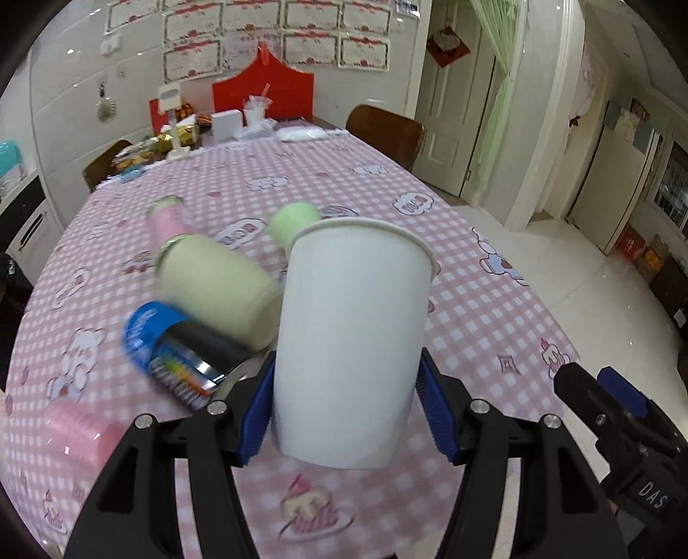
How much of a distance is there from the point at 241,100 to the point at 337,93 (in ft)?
1.732

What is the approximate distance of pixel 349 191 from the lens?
44.6 cm

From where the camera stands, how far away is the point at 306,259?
9.8 centimetres

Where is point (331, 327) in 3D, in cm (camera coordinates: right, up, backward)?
(-0.5, -1.3, -8.7)

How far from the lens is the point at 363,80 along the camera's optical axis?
104.8 cm

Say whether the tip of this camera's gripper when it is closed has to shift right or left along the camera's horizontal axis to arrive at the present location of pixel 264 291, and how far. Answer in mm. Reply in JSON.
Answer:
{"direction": "left", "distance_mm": 60}

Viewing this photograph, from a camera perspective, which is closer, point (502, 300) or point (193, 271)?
point (193, 271)

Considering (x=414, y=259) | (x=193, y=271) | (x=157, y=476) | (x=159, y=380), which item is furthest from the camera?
(x=193, y=271)

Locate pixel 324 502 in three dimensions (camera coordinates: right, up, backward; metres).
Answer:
(-0.016, -0.152, -0.142)

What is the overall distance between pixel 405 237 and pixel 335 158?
0.545 m

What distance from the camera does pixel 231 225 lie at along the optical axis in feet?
1.156

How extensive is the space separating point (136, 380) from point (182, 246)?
0.137 metres

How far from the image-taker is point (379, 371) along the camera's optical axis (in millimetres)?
84

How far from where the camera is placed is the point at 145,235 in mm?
329

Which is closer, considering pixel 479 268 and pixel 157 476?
pixel 157 476

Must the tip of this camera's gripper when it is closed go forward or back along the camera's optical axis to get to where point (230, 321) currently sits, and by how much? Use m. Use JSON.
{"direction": "forward", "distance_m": 0.049}

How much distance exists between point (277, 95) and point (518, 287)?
1.035m

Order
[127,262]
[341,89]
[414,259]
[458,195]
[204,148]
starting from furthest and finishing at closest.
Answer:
[458,195] → [341,89] → [204,148] → [127,262] → [414,259]

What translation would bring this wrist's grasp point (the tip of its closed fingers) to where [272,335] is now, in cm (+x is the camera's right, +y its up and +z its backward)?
(-6.3, -0.6, -8.9)

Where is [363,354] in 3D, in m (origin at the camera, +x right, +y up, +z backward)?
(0.006, -0.022, -0.084)

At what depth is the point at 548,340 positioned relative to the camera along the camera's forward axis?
25.2 centimetres

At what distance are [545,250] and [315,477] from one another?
242.1 cm

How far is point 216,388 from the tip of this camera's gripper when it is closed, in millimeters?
79

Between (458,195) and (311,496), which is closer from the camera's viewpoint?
(311,496)

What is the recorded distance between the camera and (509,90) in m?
1.261

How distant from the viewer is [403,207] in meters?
0.421

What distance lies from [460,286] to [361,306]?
0.836 feet
